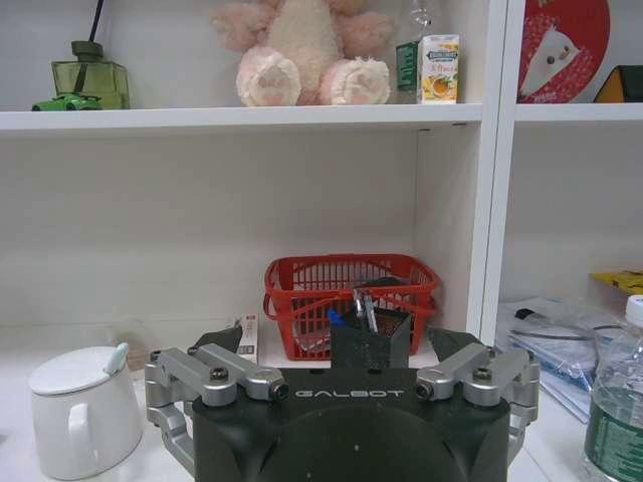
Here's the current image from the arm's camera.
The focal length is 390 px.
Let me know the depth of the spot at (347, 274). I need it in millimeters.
699 mm
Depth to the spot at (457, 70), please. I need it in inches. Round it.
18 in
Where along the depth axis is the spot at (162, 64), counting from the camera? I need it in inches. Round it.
24 in
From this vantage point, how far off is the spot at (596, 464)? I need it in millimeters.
336 mm
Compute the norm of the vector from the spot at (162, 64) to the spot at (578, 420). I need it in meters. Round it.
0.74 m
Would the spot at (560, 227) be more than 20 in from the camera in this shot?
yep
